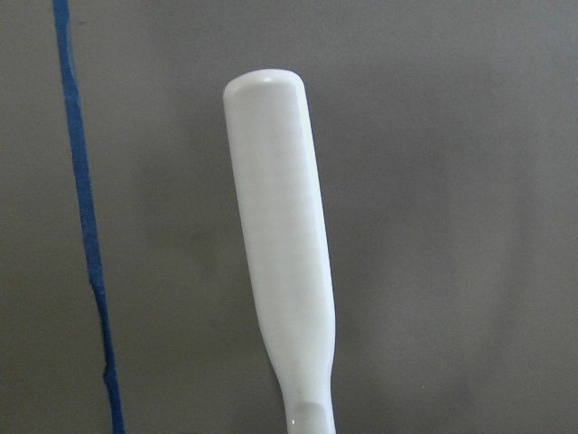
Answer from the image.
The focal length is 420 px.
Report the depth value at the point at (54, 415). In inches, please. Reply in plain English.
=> The point at (54, 415) has a depth from the camera of 11.1in.
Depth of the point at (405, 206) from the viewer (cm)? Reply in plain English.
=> Seen from the camera, the point at (405, 206) lies at a depth of 25.2cm.
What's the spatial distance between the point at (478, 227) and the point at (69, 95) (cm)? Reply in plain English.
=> The Euclidean distance from the point at (478, 227) to the point at (69, 95) measures 26.2cm.
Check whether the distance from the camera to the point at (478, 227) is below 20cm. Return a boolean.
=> False
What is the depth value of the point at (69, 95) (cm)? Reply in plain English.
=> From the viewpoint of this photo, the point at (69, 95) is 25.7cm away.
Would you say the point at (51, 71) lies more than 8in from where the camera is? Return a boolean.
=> True
